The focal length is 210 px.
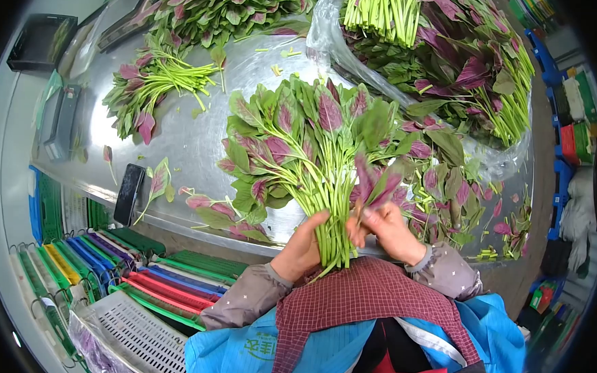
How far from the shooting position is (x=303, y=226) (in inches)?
12.20

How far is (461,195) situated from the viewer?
379 millimetres

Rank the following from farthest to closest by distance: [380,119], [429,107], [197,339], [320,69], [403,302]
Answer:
[320,69] → [429,107] → [380,119] → [197,339] → [403,302]

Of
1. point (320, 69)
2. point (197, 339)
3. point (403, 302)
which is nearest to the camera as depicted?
point (403, 302)

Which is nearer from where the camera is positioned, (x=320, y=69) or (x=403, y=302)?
(x=403, y=302)

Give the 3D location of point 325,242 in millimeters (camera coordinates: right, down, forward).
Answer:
(43, 91, 328)

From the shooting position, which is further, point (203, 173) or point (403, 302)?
point (203, 173)

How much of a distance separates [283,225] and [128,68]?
1.959 feet

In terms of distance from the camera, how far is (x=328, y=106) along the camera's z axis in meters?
0.325

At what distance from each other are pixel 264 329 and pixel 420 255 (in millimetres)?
233

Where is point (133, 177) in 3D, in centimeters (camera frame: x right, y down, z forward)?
(-43.4, -2.3, 42.7)

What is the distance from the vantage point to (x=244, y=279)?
0.987ft

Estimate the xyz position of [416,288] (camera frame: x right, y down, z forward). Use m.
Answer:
(0.163, 0.139, 0.228)

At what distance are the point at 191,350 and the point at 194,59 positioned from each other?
0.641m

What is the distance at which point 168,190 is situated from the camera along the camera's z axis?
1.457 ft

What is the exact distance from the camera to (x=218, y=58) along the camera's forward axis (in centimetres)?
41.6

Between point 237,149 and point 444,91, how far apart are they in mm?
410

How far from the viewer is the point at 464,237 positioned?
1.289ft

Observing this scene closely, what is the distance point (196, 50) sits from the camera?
0.434 metres

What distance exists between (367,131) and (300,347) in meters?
0.305

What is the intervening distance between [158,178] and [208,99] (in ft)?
0.757

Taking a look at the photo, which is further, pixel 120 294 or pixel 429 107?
pixel 120 294

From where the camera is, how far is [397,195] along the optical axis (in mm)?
409
